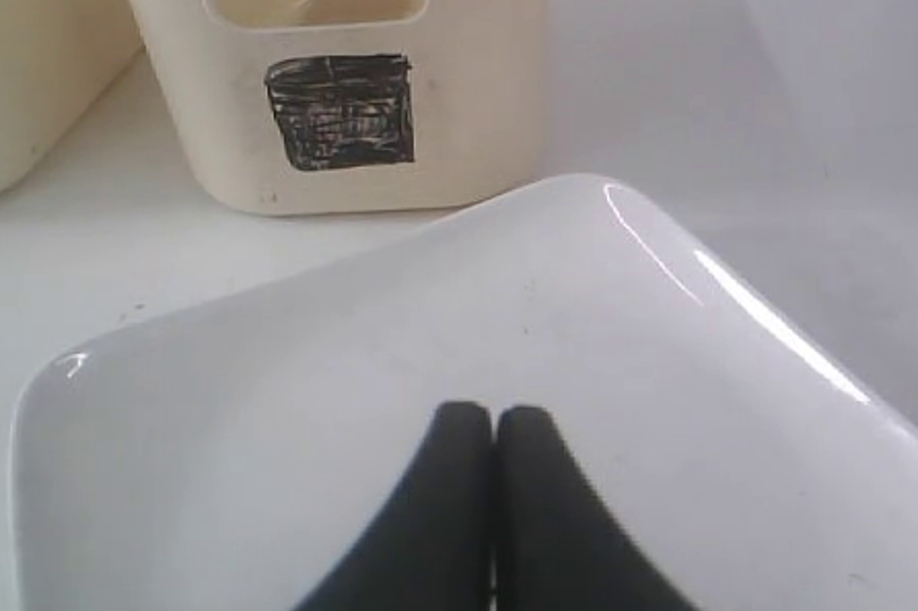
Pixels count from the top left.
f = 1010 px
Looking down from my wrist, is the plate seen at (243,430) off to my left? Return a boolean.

True

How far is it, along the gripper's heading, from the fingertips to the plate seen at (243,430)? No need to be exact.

Along the tool axis, the plate seen at (243,430) sits beyond the tool tip by 18 cm.

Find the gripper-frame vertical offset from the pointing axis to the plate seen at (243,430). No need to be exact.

The TCP, moving up or down in the gripper's own frame to center on the plate seen at (243,430), needs to go 11 cm down.

